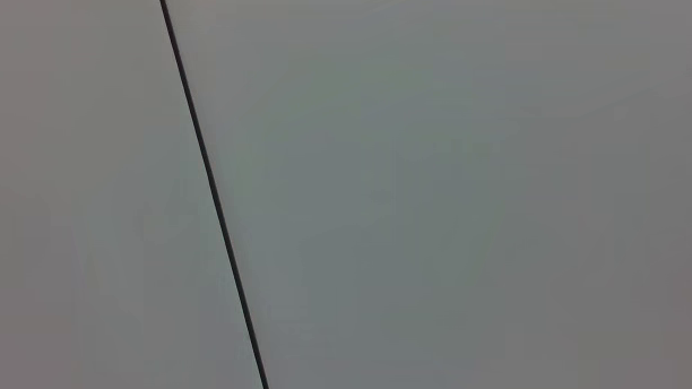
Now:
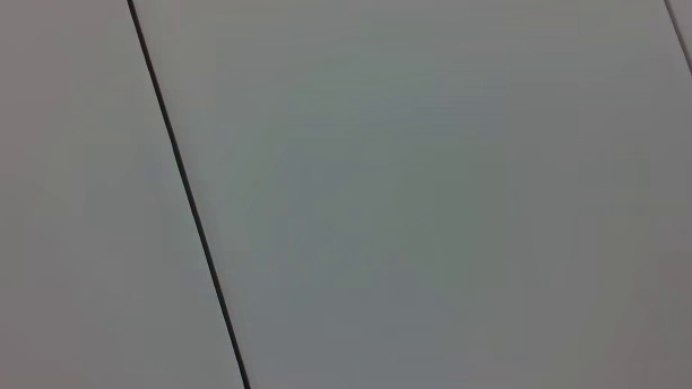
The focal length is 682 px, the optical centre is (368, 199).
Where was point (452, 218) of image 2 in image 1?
[493, 258]
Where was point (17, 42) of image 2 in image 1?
[55, 69]
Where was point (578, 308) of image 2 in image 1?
[624, 356]
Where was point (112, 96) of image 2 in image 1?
[149, 126]
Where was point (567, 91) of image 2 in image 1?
[614, 128]
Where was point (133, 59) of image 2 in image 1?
[172, 88]
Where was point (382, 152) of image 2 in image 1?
[422, 187]
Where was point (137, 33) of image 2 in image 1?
[176, 62]
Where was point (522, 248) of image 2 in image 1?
[566, 291]
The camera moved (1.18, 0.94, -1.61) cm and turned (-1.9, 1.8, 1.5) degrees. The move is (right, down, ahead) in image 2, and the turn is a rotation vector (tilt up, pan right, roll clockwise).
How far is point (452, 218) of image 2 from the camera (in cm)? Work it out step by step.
Match in image 1: (493, 258)
Lens distortion: small
Corrected for the turn = (493, 258) rotated by (1.9, -1.8, -1.5) degrees = (472, 232)
Disparity in x = 472 - 452 = 20 px
Pixels from centre = 472 - 368 = 104 px
Depth = (focal length * move right - pixels from centre * move ahead) / disparity = (682 * 1.18 - 104 * (-1.61)) / 20 = (804.76 - (-167.44)) / 20 = 972.2 / 20 = 48.6 cm
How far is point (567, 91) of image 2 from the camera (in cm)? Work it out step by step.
Match in image 1: (614, 128)
Lens distortion: small
Corrected for the turn = (614, 128) rotated by (1.9, -1.8, -1.5) degrees = (589, 100)
Disparity in x = 589 - 567 = 22 px
Pixels from centre = 589 - 368 = 221 px
Depth = (focal length * move right - pixels from centre * move ahead) / disparity = (682 * 1.18 - 221 * (-1.61)) / 22 = (804.76 - (-355.81)) / 22 = 1160.57 / 22 = 52.8 cm
